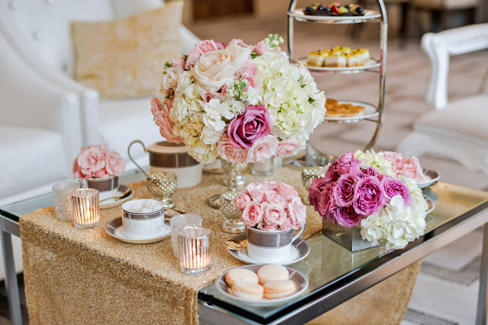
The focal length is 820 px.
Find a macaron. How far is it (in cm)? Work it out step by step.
Pixel: (240, 276)
Edge pixels: (225, 276), (257, 276)
Apparent size = 257 - 225 = 32 px
Real size ≈ 5.3 cm
Depth = focal length × real size / apparent size = 820 × 5.3 / 32 = 135.8 cm
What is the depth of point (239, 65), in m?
1.514
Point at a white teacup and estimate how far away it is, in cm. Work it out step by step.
Pixel: (271, 244)
Edge pixels: (247, 247), (304, 230)
Apparent size = √((304 - 247)² + (247 - 230)²) = 59 px
Real size ≈ 10.4 cm
Depth = focal length × real size / apparent size = 820 × 10.4 / 59 = 144.5 cm
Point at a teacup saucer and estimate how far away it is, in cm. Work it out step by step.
Pixel: (293, 258)
Edge pixels: (228, 251), (309, 252)
Apparent size = √((309 - 228)² + (252 - 251)²) = 81 px
Real size ≈ 14.7 cm
Depth = focal length × real size / apparent size = 820 × 14.7 / 81 = 148.8 cm
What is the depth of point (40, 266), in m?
1.692
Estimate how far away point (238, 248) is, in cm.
150.5
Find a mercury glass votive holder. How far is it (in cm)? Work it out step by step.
Pixel: (194, 250)
Edge pixels: (193, 227), (194, 274)
Apparent size = √((194 - 193)² + (274 - 227)²) = 47 px
Real size ≈ 8.3 cm
Depth = focal length × real size / apparent size = 820 × 8.3 / 47 = 144.8 cm
